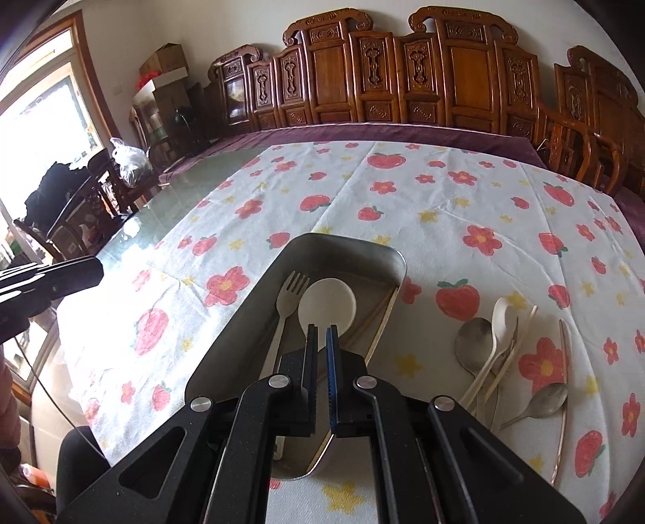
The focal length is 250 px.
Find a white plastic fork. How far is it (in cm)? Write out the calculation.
Position in the image: (294, 286)
Endpoints: (264, 360), (299, 273)
Apparent span = √((299 - 264)² + (360 - 273)²) = 94 px
Real span ≈ 9.6 cm
Distance = focal length · real span / apparent span = 250 · 9.6 / 94 = 25.5 cm
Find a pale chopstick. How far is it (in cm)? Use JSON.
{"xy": [514, 353], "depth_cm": 16.5}
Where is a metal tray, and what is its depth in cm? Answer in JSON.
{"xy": [370, 268], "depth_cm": 25.1}
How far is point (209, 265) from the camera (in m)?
0.349
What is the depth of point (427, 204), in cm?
34.0
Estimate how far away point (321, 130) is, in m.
1.059
